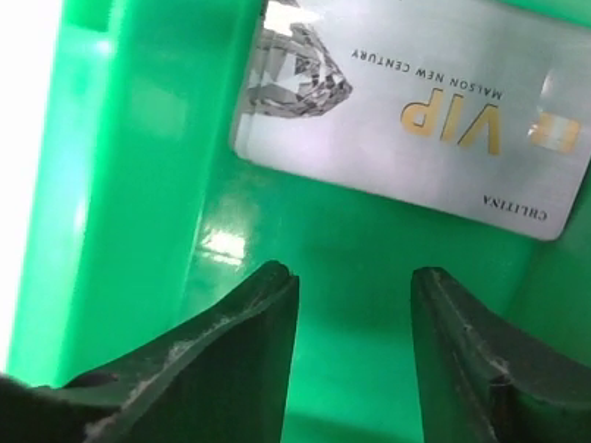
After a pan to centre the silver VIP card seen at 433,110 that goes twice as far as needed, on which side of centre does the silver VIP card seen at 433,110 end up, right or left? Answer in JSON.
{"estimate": "left"}
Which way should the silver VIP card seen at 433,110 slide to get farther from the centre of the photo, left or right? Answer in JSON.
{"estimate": "right"}
